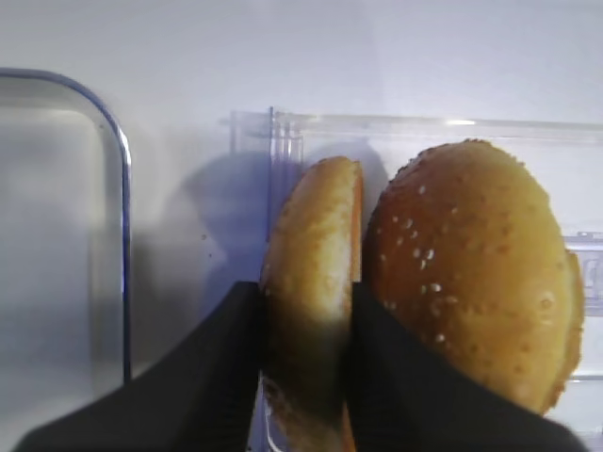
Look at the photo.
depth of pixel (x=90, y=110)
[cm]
18.1
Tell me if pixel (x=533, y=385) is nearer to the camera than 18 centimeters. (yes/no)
Yes.
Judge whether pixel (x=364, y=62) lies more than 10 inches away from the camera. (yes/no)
No.
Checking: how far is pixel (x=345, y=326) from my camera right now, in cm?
10.2
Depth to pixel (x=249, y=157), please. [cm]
19.2
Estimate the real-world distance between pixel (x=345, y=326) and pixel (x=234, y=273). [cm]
10.4
